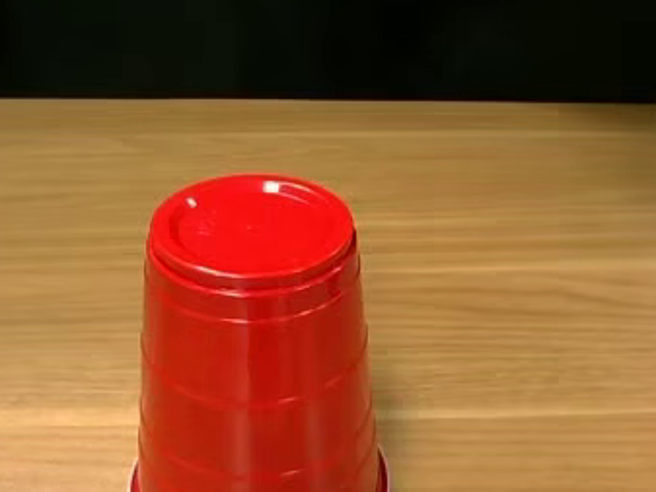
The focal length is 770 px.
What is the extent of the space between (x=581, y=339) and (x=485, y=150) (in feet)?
0.69

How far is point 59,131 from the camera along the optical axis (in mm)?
550

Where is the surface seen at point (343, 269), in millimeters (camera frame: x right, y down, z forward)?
(4, 7, 218)

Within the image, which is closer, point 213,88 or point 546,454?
point 546,454

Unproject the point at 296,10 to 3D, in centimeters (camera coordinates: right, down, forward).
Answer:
(-2.7, -20.2, 64.8)

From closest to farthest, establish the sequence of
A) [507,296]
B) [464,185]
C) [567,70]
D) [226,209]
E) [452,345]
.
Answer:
[226,209] → [452,345] → [507,296] → [464,185] → [567,70]

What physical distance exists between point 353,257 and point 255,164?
0.30m

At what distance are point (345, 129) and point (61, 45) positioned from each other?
0.28m

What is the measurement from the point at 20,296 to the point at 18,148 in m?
0.18

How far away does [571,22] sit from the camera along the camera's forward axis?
2.119 ft

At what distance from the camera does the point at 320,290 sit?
8.30 inches

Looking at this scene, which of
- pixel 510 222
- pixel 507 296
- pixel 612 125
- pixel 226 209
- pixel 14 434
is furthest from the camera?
pixel 612 125

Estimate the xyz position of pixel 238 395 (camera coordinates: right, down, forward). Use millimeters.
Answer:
(-26, 43, 218)

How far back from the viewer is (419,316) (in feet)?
1.23

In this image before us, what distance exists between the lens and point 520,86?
0.68m

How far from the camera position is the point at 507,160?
20.99 inches

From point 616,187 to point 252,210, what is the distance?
0.35 m

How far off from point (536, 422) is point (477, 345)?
5.2 cm

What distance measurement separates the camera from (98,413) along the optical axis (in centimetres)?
31.2

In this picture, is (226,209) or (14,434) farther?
(14,434)

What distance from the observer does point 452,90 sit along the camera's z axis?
678 mm

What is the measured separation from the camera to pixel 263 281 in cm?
20.5

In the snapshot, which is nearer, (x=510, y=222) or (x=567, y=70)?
(x=510, y=222)
